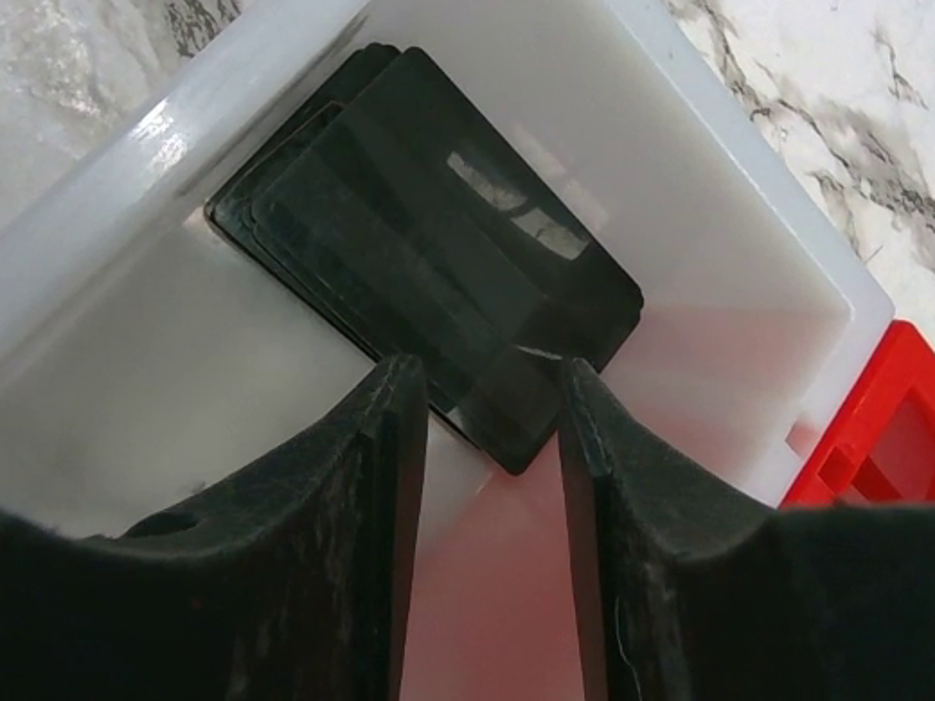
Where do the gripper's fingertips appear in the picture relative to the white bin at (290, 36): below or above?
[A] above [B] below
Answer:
[B]
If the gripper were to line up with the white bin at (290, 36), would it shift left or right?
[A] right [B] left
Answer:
[B]
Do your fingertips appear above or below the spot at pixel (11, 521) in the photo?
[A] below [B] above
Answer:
[B]
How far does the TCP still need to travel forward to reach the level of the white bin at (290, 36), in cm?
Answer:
1.1 cm.
